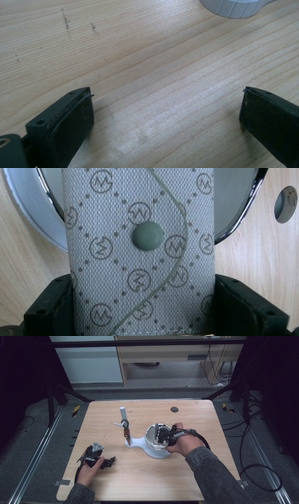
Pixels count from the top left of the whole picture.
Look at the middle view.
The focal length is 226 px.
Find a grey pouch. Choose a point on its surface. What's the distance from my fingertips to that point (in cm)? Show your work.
Where the fingertips would meet: at (141, 287), depth ≈ 11.2 cm
Grey pouch: at (138, 244), depth ≈ 7.4 cm
Ahead = object depth - fingertip depth = 7.4 - 11.2 = -3.8 cm
Right of the fingertips ≈ -0.4 cm
Down from the fingertips ≈ -1.7 cm
Total distance = √(ahead² + right² + down²) = √((-3.8)² + (-0.4)² + (-1.7)²) = 4.2 cm
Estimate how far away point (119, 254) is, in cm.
7.5
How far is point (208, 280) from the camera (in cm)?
7.9
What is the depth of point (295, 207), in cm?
32.0
